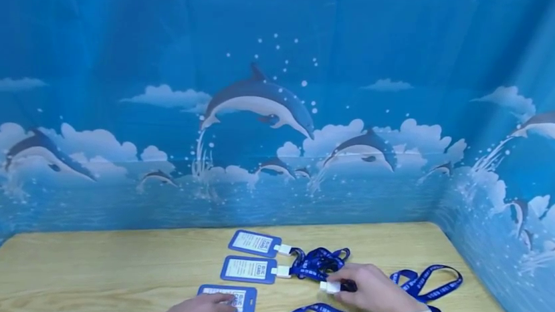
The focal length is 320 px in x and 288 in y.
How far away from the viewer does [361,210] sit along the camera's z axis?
0.747m

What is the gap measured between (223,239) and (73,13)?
1.676ft

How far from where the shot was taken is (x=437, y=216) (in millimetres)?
786

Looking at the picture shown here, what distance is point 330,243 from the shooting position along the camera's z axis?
70.9cm

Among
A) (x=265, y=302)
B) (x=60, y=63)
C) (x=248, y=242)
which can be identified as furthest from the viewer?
(x=248, y=242)

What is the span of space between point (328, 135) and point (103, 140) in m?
0.392

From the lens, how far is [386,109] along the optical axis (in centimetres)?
57.4

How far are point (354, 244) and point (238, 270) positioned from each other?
0.895 ft

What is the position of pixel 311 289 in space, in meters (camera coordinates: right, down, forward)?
(0.067, 0.290, 0.595)

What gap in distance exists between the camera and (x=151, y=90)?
1.692 ft

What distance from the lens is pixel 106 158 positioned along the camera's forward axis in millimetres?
579

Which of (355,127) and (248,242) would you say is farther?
(248,242)

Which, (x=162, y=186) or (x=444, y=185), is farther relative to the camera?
(x=444, y=185)

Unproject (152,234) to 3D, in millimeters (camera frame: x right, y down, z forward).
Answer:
(-286, 200, 721)

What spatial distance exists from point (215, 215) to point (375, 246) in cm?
37.7

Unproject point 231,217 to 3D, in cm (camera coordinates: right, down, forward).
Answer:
(-10.6, 15.5, 71.7)

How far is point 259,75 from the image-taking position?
0.511 metres

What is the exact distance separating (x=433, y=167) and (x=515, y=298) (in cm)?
30.9

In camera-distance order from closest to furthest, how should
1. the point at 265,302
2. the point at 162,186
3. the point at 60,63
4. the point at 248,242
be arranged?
the point at 60,63, the point at 265,302, the point at 162,186, the point at 248,242

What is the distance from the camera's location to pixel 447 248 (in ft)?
2.340

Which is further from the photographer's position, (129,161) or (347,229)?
(347,229)

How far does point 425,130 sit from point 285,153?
27.1 cm

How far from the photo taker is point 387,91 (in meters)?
0.553
